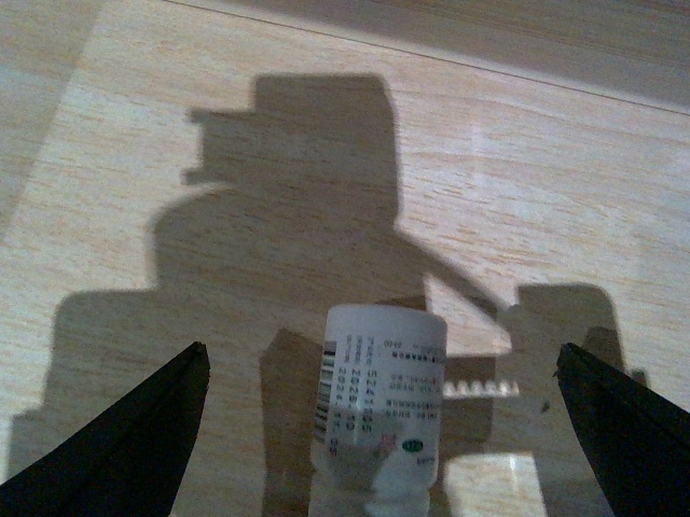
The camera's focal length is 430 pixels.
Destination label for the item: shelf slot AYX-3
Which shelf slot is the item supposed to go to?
The item should go to shelf slot AYX-3.
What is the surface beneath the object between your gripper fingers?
The object is above a light wood-grain surface.
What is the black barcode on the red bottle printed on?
The bottle is white, not red; the barcode is on its side
What's the camera depth reading for the point at (38, 109)? No need to be exact.
Around 14cm
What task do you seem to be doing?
Reaching to grasp a bottle
